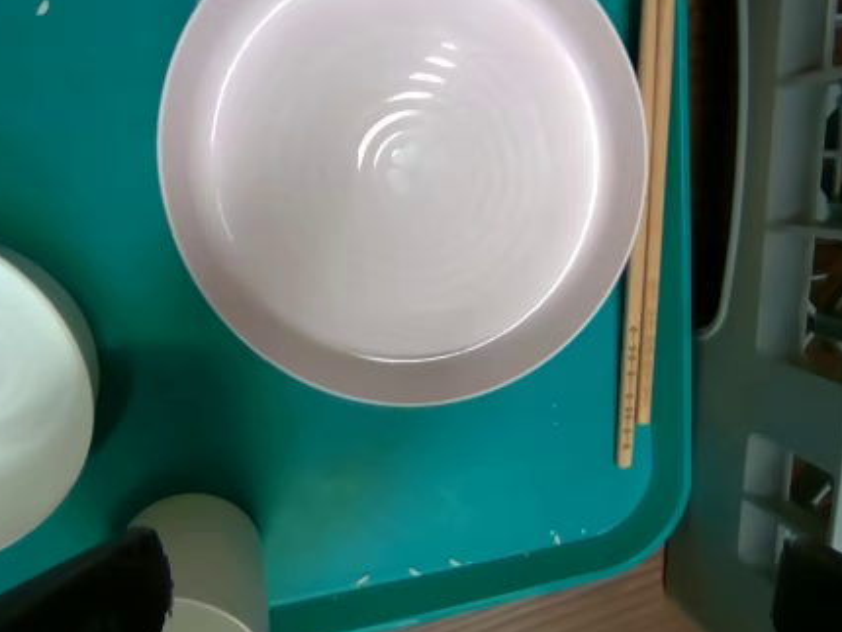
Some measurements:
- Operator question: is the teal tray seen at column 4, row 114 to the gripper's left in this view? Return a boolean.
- true
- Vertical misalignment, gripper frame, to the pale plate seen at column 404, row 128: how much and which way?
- 0.036 m up
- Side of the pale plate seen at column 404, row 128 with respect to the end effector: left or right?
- left
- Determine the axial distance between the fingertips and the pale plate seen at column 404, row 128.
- about 0.193 m
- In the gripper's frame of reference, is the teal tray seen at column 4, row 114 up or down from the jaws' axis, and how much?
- 0.046 m up
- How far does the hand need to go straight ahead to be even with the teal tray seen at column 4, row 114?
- about 0.164 m
